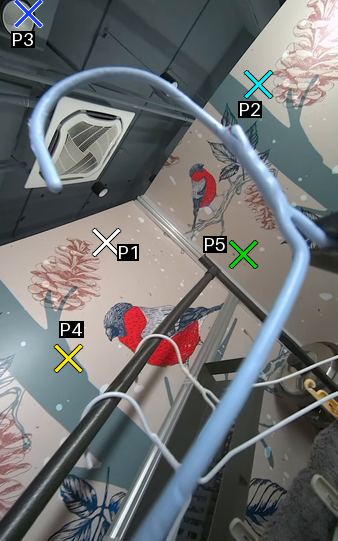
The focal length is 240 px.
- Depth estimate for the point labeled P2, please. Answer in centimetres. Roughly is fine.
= 60
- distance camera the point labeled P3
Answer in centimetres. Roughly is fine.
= 104
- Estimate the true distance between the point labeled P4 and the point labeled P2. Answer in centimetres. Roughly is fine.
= 82
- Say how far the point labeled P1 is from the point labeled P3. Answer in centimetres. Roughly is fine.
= 129
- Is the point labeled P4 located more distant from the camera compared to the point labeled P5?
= nope
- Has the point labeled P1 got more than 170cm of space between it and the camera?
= nope
